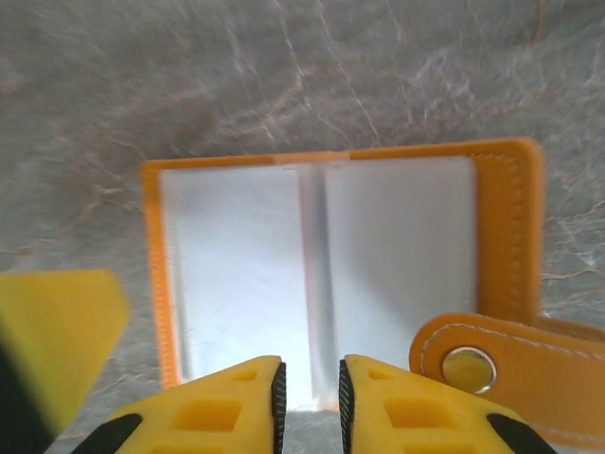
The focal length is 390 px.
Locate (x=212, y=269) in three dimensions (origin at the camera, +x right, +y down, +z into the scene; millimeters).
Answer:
(-36, 17, 155)

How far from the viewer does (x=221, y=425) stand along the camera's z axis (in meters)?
0.07

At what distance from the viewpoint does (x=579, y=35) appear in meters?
0.12

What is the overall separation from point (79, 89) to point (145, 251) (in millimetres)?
77

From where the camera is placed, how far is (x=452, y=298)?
13.2 cm

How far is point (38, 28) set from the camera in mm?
172

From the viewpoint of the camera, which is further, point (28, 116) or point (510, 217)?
point (28, 116)

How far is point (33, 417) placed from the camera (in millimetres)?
77

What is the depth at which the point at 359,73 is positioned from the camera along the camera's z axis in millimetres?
136

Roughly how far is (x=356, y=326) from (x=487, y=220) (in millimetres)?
59

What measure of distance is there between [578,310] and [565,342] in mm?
65

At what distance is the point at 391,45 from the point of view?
132mm

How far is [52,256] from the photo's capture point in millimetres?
191

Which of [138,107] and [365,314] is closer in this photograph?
[365,314]

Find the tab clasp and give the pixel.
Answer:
[504, 368]

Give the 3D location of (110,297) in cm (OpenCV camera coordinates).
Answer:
(-5.1, 1.9, 10.3)

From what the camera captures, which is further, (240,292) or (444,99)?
(240,292)
